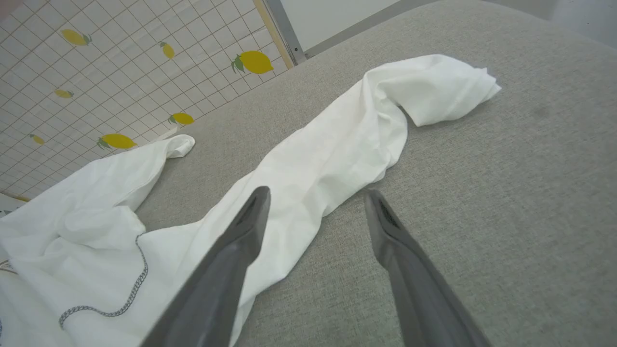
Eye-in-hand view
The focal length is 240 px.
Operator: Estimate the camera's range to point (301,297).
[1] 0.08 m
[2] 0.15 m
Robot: [2]
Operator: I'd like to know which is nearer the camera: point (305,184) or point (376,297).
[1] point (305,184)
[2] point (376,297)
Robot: [2]
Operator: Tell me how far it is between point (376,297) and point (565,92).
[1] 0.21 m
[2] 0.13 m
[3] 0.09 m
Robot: [1]
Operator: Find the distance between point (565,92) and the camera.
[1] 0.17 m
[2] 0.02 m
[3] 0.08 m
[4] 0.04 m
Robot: [1]
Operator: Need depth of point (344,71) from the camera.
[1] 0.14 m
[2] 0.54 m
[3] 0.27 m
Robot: [3]
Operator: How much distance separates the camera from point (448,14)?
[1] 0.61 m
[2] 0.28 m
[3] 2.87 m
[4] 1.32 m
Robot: [2]
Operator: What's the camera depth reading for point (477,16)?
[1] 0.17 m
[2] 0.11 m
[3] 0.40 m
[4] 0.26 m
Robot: [4]
